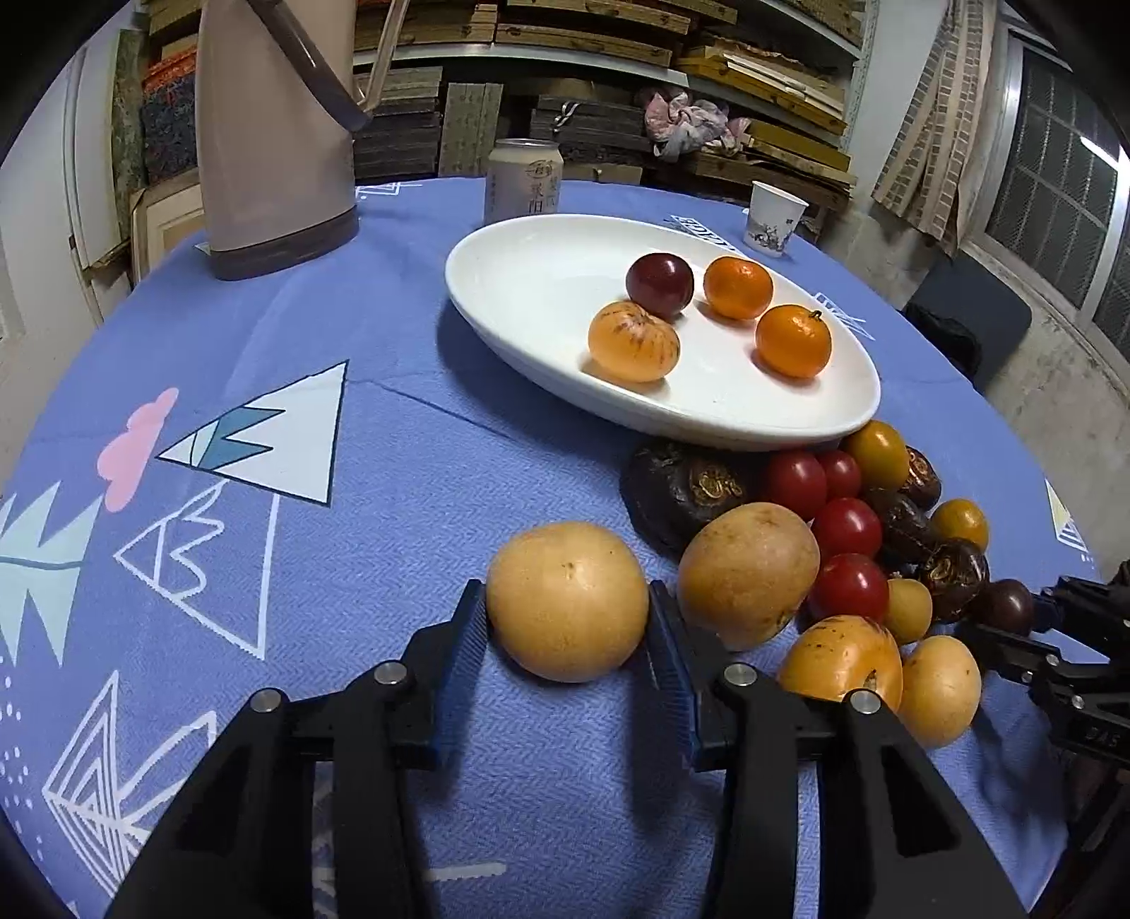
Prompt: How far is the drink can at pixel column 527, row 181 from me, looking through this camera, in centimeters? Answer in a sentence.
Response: Along the camera's viewing axis, the drink can at pixel column 527, row 181 is 28.9 centimeters out.

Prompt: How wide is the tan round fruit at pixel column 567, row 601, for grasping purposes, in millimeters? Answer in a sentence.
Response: The breadth of the tan round fruit at pixel column 567, row 601 is about 43 millimeters.

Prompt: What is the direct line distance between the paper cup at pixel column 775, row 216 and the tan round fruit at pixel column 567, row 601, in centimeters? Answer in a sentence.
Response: The vector from the paper cup at pixel column 775, row 216 to the tan round fruit at pixel column 567, row 601 has a length of 51.1 centimeters.

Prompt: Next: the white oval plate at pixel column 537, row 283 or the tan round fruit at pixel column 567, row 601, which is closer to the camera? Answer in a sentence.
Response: The nearer to the camera, of the white oval plate at pixel column 537, row 283 and the tan round fruit at pixel column 567, row 601, is the tan round fruit.

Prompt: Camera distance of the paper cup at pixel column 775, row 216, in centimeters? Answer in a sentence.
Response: The paper cup at pixel column 775, row 216 is at a depth of 39.7 centimeters.

